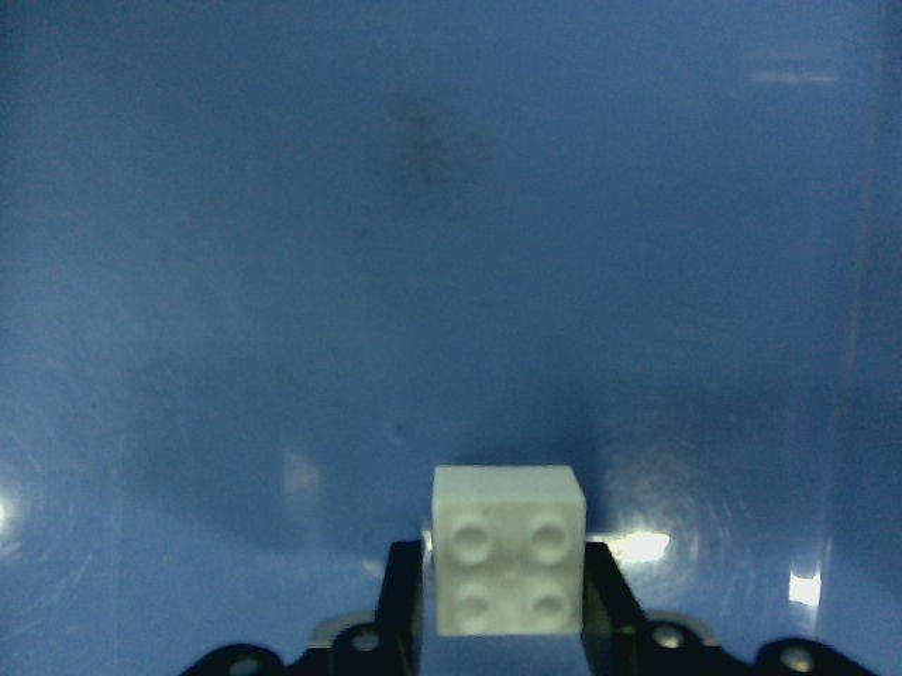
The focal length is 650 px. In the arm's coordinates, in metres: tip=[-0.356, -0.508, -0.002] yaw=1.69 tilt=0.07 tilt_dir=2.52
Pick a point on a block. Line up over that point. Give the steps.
Block: pixel (509, 524)
Where the gripper would land: (505, 574)
Error right in the picture ≈ -0.001 m
Error up in the picture ≈ 0.019 m
Picture right, in the arm's axes = (cos(yaw), sin(yaw)) = (cos(1.69), sin(1.69)) = (-0.119, 0.993)
Picture up, in the arm's axes = (-sin(yaw), cos(yaw)) = (-0.993, -0.119)
Move = error right · picture right + error up · picture up = -0.001 · (-0.119, 0.993) + 0.019 · (-0.993, -0.119) = (-0.019, -0.003) m
Target = tip + move = (-0.356, -0.508) + (-0.019, -0.003) = (-0.375, -0.511) m
Length of the move = √((-0.019)² + (-0.003)²) = 0.019 m
Lined up already (within 0.02 m)? 0.019 < 0.02, so yes
